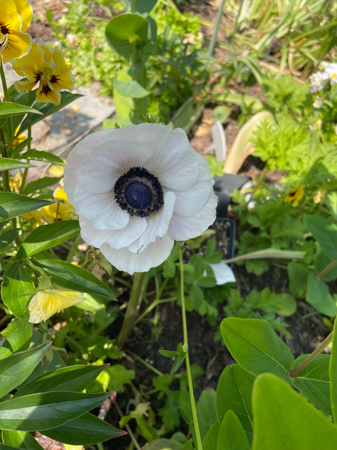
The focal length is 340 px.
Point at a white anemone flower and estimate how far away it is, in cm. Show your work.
Pixel: (139, 193)
Edges: (66, 163), (212, 222)
Size in pixels = sqrt((212 - 66)^2 + (222 - 163)^2) = 157 px
True size: about 8.4 cm
Distance from the camera = focal length * true size / size in pixels = 340 * 8.4 / 157 = 18.2 cm
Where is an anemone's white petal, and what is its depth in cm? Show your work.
Pixel: (111, 163)
Edges: (80, 182), (144, 144)
Size in pixels = sqrt((144 - 80)^2 + (182 - 144)^2) = 74 px
True size: about 3.9 cm
Distance from the camera = focal length * true size / size in pixels = 340 * 3.9 / 74 = 17.9 cm
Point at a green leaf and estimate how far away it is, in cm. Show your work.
Pixel: (62, 380)
Edges: (14, 393), (107, 367)
Size in pixels = sqrt((107 - 14)^2 + (393 - 367)^2) = 97 px
True size: about 5.1 cm
Distance from the camera = focal length * true size / size in pixels = 340 * 5.1 / 97 = 17.9 cm
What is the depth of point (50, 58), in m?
0.212
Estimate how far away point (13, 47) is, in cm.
19.8
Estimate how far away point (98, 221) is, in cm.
18.0
